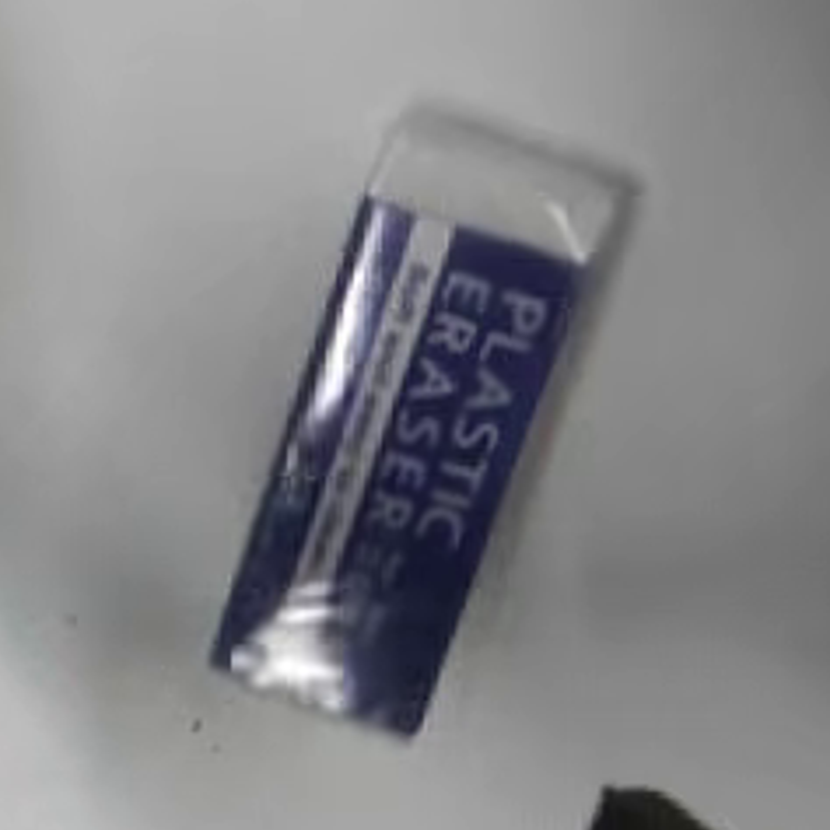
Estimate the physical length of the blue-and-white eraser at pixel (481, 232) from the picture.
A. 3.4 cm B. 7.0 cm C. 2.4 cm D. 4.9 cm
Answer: D
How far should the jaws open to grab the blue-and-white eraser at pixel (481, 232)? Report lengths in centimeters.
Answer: 1.8 cm.
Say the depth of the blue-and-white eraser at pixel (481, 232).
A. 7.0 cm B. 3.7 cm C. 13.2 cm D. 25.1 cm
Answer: C
